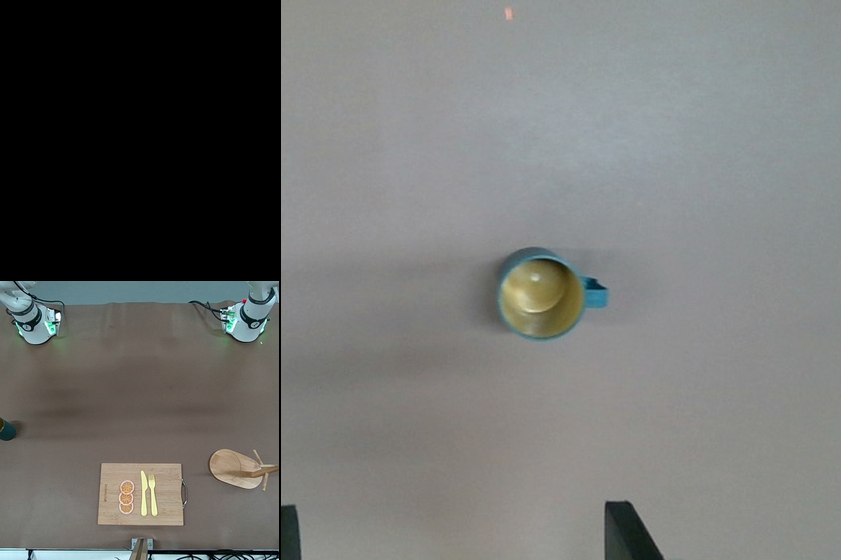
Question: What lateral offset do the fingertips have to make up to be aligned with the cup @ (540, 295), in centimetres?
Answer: Close to 7.3 centimetres right.

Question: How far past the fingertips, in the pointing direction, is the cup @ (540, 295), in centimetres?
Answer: The cup @ (540, 295) is 41.0 centimetres ahead.

